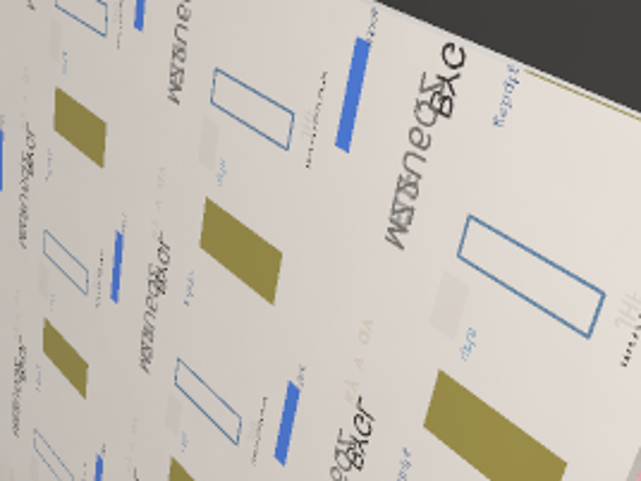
(1) whats closer to the camera the spot at pixel [32, 20] or the spot at pixel [460, 391]
1) the spot at pixel [32, 20]
2) the spot at pixel [460, 391]
Solution: 2
(2) Need to know if the spot at pixel [467, 266] is further from the camera than the spot at pixel [94, 123].
1) Yes
2) No
Solution: 2
(3) Tell me if the spot at pixel [532, 1] is farther away than the spot at pixel [34, 118].
1) No
2) Yes
Solution: 1
(4) If I'm looking through this camera, how far away is the spot at pixel [596, 89]?
1) 127 cm
2) 22 cm
3) 40 cm
4) 71 cm
Solution: 4
(5) What's the spatial distance between the spot at pixel [467, 266] and the spot at pixel [32, 20]?
1) 79 cm
2) 316 cm
3) 158 cm
4) 40 cm
Solution: 1
